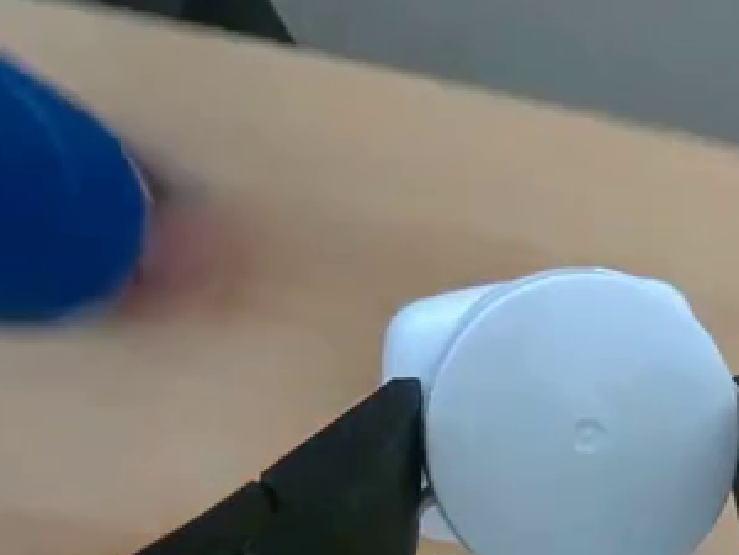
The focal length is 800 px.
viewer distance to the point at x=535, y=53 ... 118 cm
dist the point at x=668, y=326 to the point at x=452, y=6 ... 119 cm
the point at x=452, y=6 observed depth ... 120 cm
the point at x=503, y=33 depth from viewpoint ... 119 cm
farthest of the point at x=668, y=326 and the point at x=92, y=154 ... The point at x=92, y=154
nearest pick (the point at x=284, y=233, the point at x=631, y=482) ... The point at x=631, y=482
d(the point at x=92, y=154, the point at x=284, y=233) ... 8 cm
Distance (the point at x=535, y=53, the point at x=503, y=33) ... 6 cm
